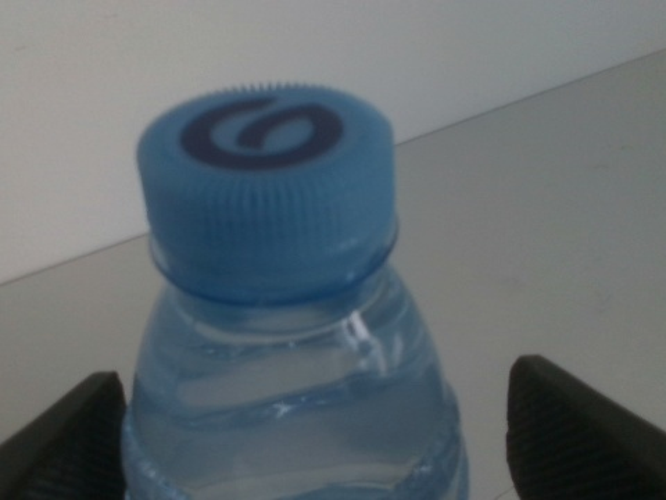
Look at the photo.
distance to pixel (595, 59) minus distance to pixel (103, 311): 8 in
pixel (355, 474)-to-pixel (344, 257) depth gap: 4 in
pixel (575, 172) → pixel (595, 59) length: 6 in
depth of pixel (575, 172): 16 in
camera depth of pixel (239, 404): 10 in
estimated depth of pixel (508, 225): 14 in
